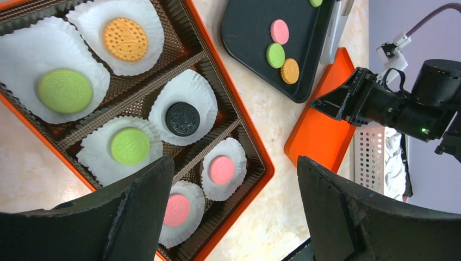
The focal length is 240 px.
Dragging the ribbed brown liner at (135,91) to the left in the image: away from the centre or toward the centre?
Answer: Away from the centre.
Hauling the orange cookie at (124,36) over to the white paper cup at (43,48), which side of the orange cookie is the trailing side, right or left?
Answer: Right.
Hand placement for shoving the ribbed brown liner toward the gripper: left or right side of it, from the camera's view?
Answer: Left.
If pixel rows were numbered from the bottom of the photo upward, which of the white paper cup or the ribbed brown liner would sit on a lower-numbered row?
Answer: The ribbed brown liner.
If you index the photo as a matrix with rows counted from the top, does the ribbed brown liner sit in an earlier row than the orange cookie?
Answer: No.
If the gripper pushed the orange cookie sideways away from itself, which way would the orange cookie slide, left or right, from the camera's view?
Answer: Left.
